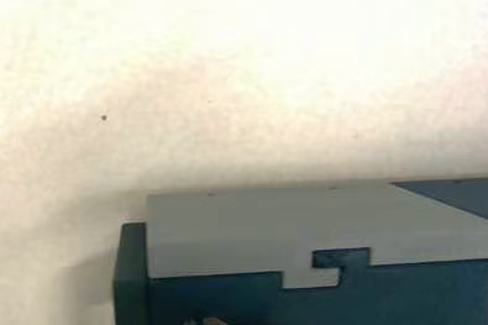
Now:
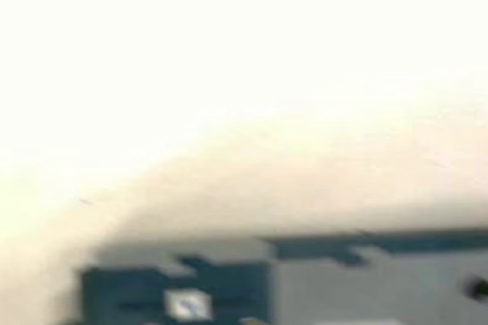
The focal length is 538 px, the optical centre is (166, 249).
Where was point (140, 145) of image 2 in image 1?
[197, 10]
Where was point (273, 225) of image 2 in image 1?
[415, 157]
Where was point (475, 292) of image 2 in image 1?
out of view
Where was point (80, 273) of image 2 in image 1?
[116, 281]
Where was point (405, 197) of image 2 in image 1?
out of view
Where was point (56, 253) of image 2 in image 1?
[51, 203]
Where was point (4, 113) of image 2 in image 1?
out of view
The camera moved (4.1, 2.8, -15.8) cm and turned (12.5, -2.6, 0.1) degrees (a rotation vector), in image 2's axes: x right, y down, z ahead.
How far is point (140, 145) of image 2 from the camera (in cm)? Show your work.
In image 1: (197, 10)
Lens distortion: small
With the camera's turn undone = (197, 10) rotated by (-12.5, 2.6, -0.1) degrees = (218, 139)
Shift in x = 218 - 140 = 78 px
Pixels from centre = 218 - 166 = 52 px
Depth = (focal length * move right - pixels from centre * move ahead) / shift = (538 * 4.1 - 52 * (-15.8)) / 78 = (2205.8 - (-821.6)) / 78 = 3027.4 / 78 = 38.8 cm
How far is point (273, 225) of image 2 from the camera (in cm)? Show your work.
In image 1: (415, 157)
Lens distortion: small
With the camera's turn undone = (415, 157) rotated by (-12.5, 2.6, -0.1) degrees = (442, 274)
Shift in x = 442 - 273 = 169 px
Pixels from centre = 442 - 166 = 276 px
Depth = (focal length * move right - pixels from centre * move ahead) / shift = (538 * 4.1 - 276 * (-15.8)) / 169 = (2205.8 - (-4360.8)) / 169 = 6566.6 / 169 = 38.9 cm
